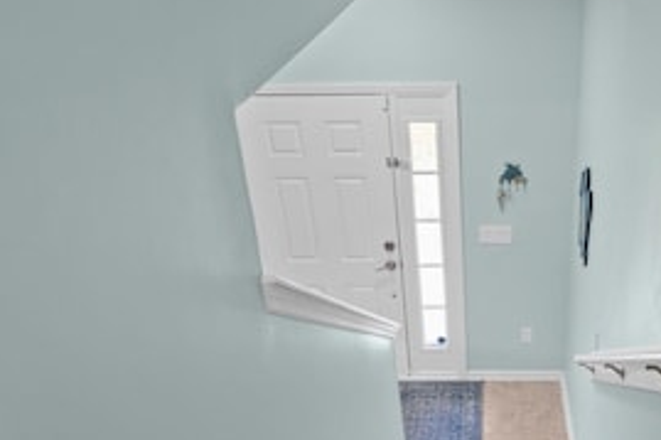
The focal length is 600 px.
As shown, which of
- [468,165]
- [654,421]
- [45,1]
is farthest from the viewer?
[468,165]

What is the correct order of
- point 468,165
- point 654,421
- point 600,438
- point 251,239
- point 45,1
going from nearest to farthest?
point 45,1 → point 251,239 → point 654,421 → point 600,438 → point 468,165

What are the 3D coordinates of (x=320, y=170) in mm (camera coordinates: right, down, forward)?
(-2, -323, 4499)

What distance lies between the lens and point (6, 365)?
2.40 feet

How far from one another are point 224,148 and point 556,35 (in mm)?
3265

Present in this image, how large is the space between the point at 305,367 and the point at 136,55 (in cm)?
93

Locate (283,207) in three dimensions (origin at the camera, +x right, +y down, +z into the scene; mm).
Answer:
(-262, -62, 4640)

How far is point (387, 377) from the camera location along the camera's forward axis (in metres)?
2.79

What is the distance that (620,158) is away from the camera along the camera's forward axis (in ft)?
7.77

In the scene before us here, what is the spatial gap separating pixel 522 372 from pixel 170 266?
4.00 m

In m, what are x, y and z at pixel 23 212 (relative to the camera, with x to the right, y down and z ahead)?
(-0.32, 0.00, 0.78)

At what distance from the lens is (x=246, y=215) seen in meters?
1.37

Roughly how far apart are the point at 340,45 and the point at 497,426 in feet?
9.28

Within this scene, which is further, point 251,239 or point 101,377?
point 251,239

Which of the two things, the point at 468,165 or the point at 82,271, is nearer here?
the point at 82,271

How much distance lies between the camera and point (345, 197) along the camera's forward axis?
4.48 meters

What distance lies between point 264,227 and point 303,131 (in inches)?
29.7

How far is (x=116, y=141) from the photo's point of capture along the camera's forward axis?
0.97 m

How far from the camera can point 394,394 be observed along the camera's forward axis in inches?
116

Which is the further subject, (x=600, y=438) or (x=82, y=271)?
(x=600, y=438)

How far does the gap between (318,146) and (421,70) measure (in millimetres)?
895

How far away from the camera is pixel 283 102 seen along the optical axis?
4511 mm

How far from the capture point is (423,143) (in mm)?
4254
